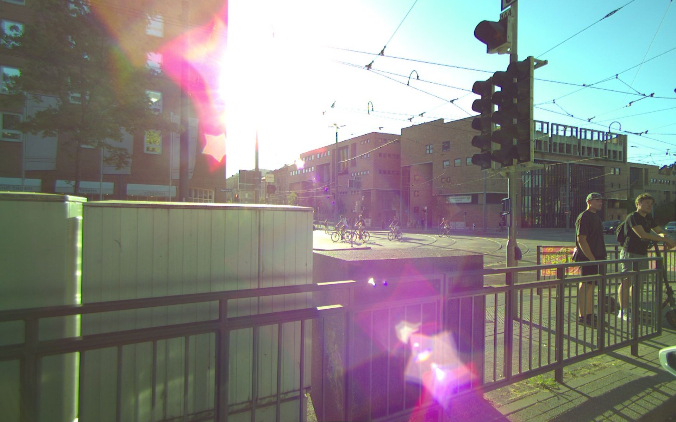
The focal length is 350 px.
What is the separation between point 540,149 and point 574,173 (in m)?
7.64

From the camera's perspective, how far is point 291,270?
9936mm

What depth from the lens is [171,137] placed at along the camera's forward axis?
851 inches

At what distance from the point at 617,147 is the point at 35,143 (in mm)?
97345

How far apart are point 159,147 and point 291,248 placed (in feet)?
51.4

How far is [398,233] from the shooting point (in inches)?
1080

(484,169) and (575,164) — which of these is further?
(575,164)

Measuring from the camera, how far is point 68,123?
12522mm

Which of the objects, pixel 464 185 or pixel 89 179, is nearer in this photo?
pixel 89 179

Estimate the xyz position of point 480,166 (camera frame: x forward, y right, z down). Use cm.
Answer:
(539, 217, -71)

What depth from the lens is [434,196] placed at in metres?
62.2

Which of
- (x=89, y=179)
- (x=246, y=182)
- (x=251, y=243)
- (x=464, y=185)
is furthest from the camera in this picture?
(x=464, y=185)

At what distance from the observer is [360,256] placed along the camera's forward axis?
13.9 metres

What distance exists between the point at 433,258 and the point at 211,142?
68.2 ft

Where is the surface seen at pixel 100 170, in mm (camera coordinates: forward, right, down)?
(19802, -13726, -2395)

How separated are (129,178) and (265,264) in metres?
18.6

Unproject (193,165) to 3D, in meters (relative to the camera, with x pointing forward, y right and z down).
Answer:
(26.48, -11.27, -3.52)

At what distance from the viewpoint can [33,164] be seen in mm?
18272

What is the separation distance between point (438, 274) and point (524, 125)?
5.76m

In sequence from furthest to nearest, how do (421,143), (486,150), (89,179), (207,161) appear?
(421,143), (207,161), (89,179), (486,150)

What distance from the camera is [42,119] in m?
11.9

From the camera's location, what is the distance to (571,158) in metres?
70.5

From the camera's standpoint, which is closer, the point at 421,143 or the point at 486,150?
the point at 486,150
